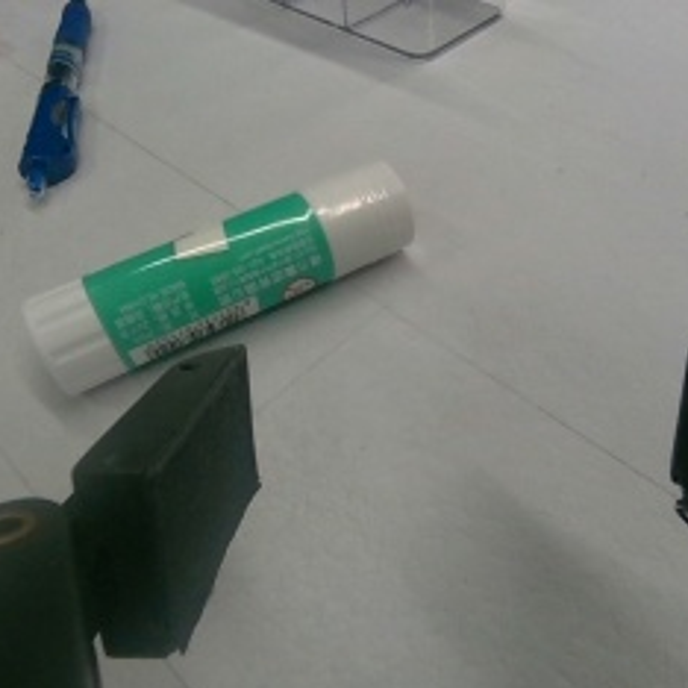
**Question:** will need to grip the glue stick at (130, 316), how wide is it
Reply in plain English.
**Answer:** About 2.3 cm, judging by the image.

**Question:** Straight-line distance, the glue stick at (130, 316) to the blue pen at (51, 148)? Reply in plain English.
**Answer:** About 10.3 cm, straight-line.

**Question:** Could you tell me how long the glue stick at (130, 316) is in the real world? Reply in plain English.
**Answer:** around 9.6 cm

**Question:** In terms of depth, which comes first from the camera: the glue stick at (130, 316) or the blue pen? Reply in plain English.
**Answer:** The glue stick sits closer.

